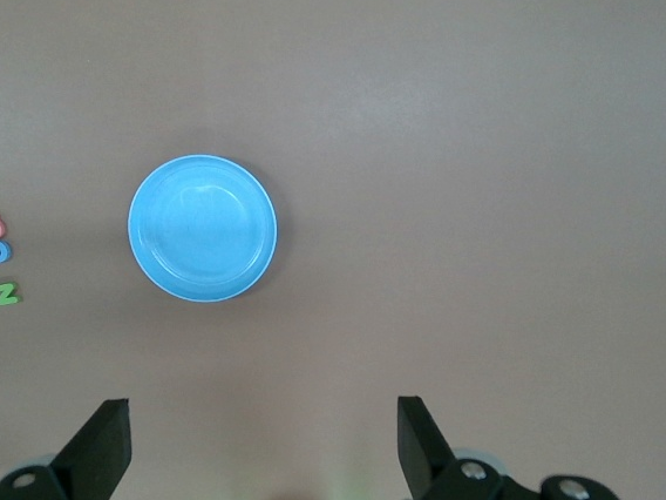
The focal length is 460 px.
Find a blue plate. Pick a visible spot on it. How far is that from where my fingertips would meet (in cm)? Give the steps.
Where the fingertips would meet: pixel (263, 405), depth ≈ 16.4 cm
Blue plate: pixel (203, 225), depth ≈ 62.1 cm
Ahead = object depth − fingertip depth = 62.1 − 16.4 = 45.7 cm
Right of the fingertips ≈ -11.2 cm
Down from the fingertips ≈ -7.9 cm
Total distance = √(ahead² + right² + down²) = √(45.7² + (-11.2)² + (-7.9)²) = 47.7 cm
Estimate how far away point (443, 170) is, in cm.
60.7
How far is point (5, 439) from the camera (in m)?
0.691
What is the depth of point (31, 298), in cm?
65.0
